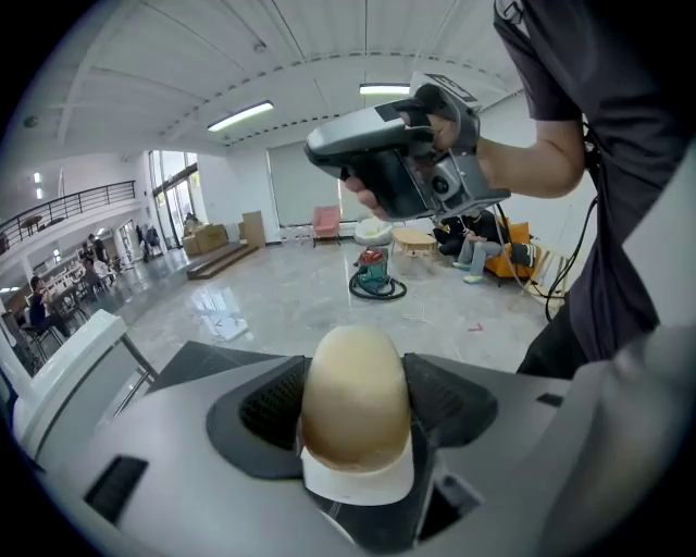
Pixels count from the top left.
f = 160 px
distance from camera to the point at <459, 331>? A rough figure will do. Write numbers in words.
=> One hundred eighteen centimetres.
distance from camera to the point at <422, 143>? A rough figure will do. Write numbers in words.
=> Twelve centimetres.
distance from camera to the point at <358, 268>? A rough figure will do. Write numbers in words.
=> Two hundred forty-six centimetres.
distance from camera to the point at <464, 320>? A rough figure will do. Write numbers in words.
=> One hundred twenty-eight centimetres.
